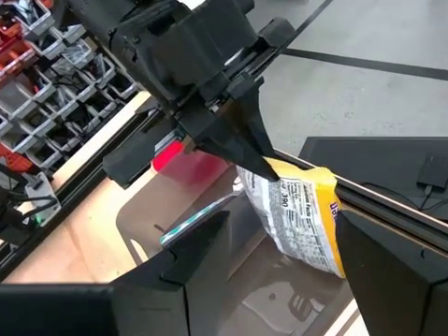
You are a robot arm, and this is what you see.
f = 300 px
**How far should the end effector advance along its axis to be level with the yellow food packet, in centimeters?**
12.4

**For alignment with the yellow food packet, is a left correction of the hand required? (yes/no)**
No

